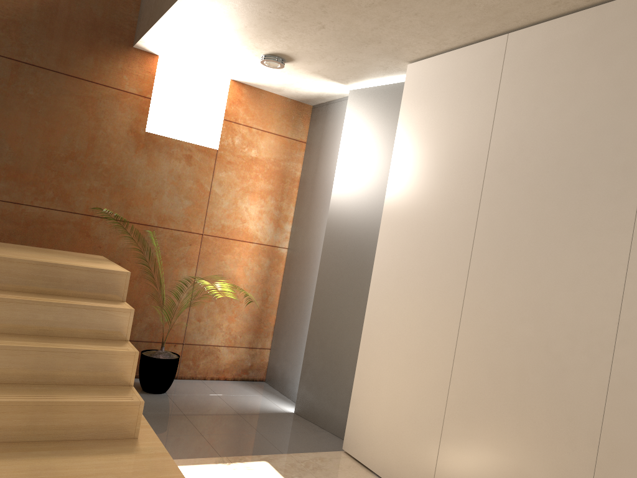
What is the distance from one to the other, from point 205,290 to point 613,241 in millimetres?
3248

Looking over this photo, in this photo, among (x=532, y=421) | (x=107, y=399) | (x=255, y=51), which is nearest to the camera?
(x=532, y=421)

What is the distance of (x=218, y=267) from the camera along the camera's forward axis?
466 cm

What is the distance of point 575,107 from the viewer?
7.96 ft

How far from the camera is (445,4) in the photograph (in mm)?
2667

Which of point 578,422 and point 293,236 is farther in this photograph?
point 293,236

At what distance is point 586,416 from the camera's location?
2169 millimetres

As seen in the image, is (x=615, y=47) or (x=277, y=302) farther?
(x=277, y=302)

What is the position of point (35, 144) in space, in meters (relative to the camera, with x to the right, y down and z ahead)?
(-2.00, -0.67, 3.90)

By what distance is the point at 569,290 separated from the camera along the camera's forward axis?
2315 millimetres

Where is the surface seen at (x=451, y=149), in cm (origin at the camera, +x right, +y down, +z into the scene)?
(74, -49, 305)

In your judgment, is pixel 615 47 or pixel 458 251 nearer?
pixel 615 47

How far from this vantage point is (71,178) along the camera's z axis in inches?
159

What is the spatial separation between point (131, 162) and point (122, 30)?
0.98m

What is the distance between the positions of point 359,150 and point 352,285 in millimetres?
992

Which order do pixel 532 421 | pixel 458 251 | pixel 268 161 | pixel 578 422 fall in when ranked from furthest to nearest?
pixel 268 161 → pixel 458 251 → pixel 532 421 → pixel 578 422

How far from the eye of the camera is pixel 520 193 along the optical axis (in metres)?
2.60

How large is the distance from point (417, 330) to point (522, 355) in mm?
700

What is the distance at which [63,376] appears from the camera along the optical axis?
2.71m

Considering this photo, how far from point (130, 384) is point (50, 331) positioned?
509mm

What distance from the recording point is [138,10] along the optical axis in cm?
418

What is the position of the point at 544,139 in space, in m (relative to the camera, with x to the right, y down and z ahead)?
(1.04, -0.46, 2.54)

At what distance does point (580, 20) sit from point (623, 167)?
2.45 ft
